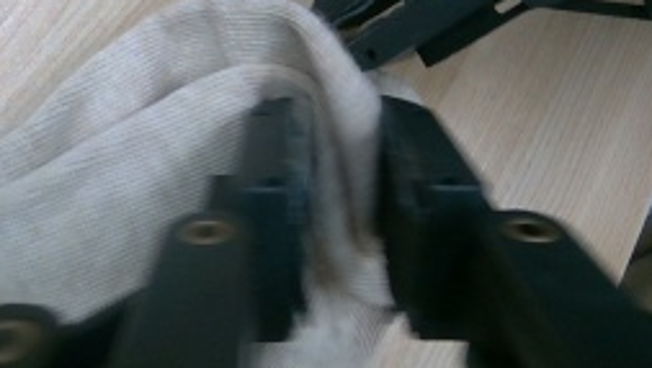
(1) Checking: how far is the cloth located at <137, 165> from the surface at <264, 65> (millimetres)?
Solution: 30
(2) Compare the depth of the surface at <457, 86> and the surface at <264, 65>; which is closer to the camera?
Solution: surface at <264, 65>
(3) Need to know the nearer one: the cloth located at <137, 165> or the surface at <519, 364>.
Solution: surface at <519, 364>
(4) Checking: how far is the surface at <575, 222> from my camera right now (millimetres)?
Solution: 174
